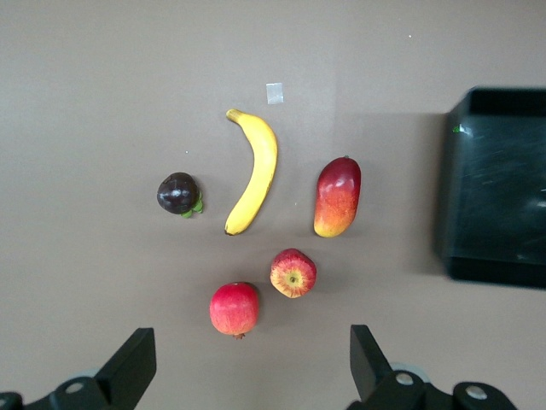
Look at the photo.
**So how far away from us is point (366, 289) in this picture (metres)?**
0.543

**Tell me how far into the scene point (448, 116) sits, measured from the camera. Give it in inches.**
19.6

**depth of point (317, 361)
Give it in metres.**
0.566

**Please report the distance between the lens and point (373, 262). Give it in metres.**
0.536

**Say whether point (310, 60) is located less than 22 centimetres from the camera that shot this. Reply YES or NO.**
NO

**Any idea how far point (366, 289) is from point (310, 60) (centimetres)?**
37.0

